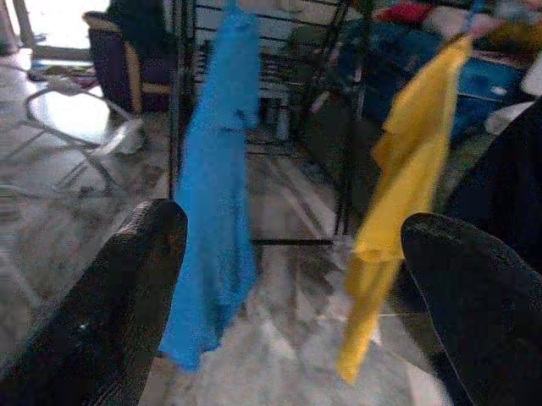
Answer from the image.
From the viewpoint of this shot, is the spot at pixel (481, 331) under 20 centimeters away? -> Yes.
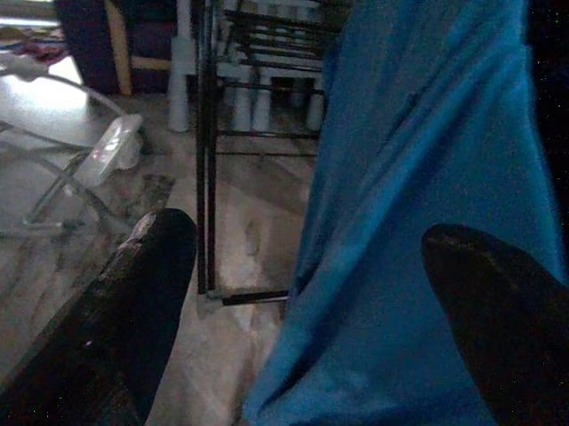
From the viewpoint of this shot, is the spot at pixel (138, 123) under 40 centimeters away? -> No.
